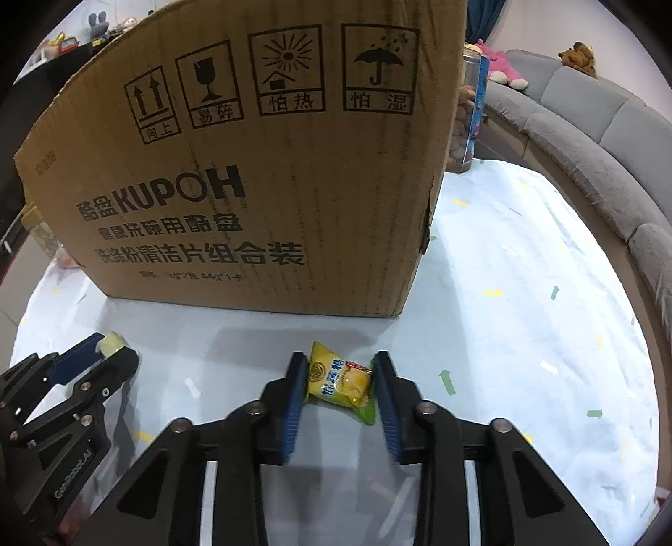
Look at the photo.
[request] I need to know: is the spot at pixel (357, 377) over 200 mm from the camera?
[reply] No.
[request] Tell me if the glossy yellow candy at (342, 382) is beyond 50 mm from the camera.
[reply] Yes.
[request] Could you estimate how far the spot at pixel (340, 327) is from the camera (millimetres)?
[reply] 140 mm.
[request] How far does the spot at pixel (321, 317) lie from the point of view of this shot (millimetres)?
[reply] 143 mm.
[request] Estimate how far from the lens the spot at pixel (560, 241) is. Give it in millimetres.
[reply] 179 mm.
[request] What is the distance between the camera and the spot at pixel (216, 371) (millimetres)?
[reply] 125 mm.
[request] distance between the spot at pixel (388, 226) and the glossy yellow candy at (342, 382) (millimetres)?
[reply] 68 mm.
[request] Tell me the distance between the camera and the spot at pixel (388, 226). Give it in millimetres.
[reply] 87 mm.
